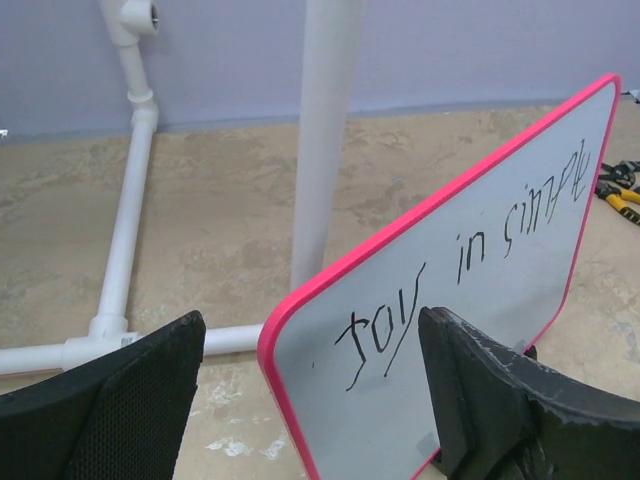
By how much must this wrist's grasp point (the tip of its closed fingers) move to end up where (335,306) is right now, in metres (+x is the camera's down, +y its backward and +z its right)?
(0.005, -0.052, 0.008)

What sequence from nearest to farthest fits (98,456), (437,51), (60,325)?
(98,456) < (60,325) < (437,51)

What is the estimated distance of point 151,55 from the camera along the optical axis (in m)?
0.590

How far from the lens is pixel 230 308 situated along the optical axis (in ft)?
1.569

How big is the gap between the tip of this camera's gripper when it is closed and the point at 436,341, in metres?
0.041

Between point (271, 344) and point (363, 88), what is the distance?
1.974 feet

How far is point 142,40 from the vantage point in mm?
572

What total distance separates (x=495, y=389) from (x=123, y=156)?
0.618 meters

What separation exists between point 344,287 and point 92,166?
51.6 cm

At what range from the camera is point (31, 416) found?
6.3 cm

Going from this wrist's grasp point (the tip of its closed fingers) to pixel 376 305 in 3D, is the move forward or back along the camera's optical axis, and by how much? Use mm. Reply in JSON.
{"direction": "forward", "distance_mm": 75}

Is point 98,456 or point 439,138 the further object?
point 439,138

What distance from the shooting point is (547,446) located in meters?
0.063

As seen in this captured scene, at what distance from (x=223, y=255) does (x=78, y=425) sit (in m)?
0.454

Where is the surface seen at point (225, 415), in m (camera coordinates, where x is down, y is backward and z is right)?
(0.168, -0.412, -0.090)

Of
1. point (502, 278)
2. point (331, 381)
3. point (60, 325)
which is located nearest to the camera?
point (331, 381)

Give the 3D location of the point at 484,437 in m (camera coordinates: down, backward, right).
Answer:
(0.042, -0.088, 0.035)

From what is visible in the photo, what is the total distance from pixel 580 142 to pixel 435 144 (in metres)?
0.363

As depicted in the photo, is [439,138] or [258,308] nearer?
[258,308]

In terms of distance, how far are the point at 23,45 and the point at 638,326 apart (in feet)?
2.730

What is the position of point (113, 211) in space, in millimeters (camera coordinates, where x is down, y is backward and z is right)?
(-35, -545, -255)

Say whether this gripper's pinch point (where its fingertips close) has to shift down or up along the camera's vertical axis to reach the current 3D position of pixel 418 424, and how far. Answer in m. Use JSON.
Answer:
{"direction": "down", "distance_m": 0.119}

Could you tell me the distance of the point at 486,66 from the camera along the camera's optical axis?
2.350ft

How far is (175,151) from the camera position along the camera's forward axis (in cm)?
61.6

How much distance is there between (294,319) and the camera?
185mm

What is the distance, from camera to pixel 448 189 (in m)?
0.226

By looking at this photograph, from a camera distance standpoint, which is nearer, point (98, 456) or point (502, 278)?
point (98, 456)
